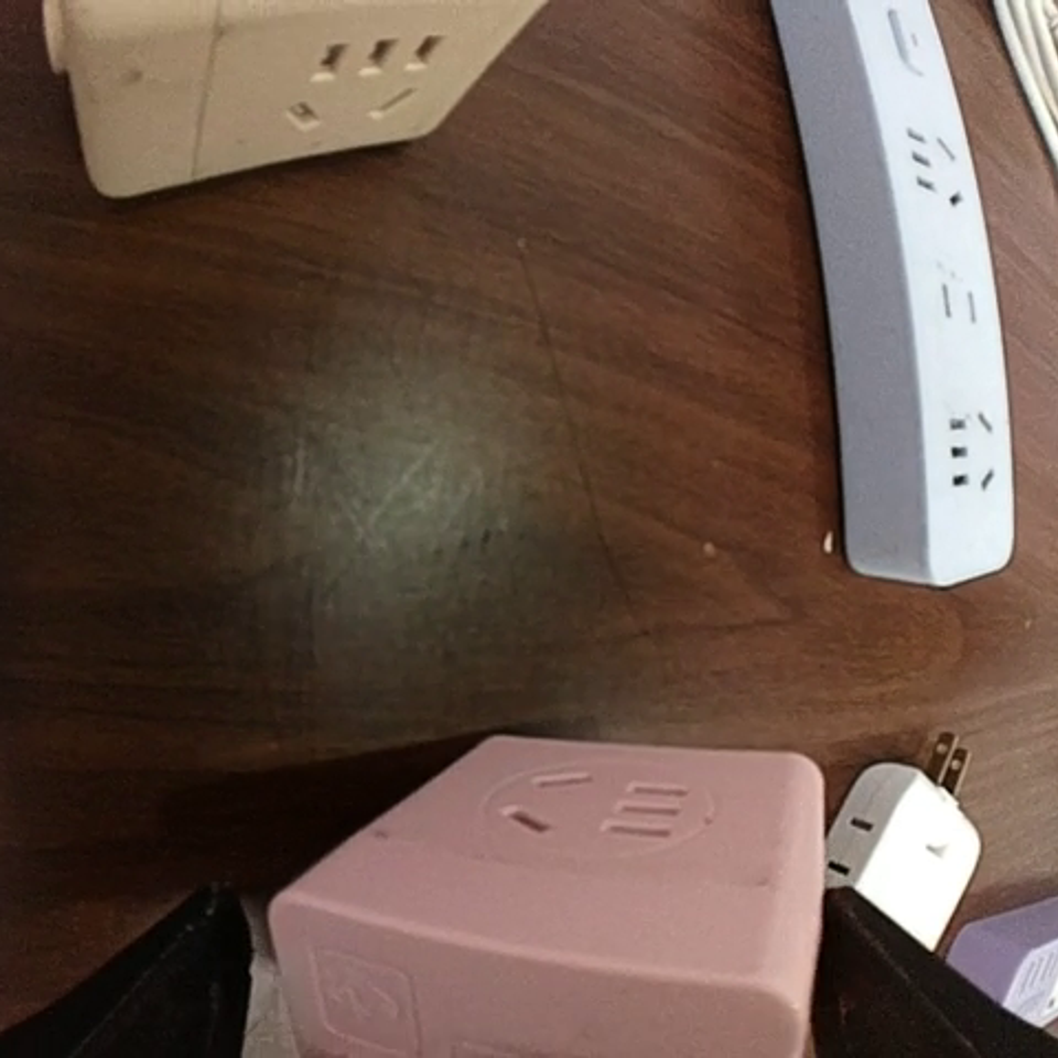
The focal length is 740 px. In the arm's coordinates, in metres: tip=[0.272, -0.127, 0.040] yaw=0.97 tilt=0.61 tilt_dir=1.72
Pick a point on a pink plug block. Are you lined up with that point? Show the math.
Pink plug block: at (569, 898)
Spot straight below the gripper: (438, 841)
Error right in the image ≈ -0.004 m
Error up in the image ≈ 0.017 m, ignoring height (the point only appears below the landing spot because of the viewpoint)
Image right, in the arm's axes = (cos(yaw), sin(yaw)) = (cos(0.97), sin(0.97)) = (0.565, 0.825)
Image up, in the arm's axes = (-sin(yaw), cos(yaw)) = (-0.825, 0.565)
Move = error right · image right + error up · image up = -0.004 · (0.565, 0.825) + 0.017 · (-0.825, 0.565) = (-0.016, 0.006) m
Target = tip + move = (0.272, -0.127) + (-0.016, 0.006) = (0.256, -0.121) m
Length of the move = √((-0.016)² + 0.006²) = 0.017 m
Lined up (within 0.02 m)? 0.017 < 0.02, so yes
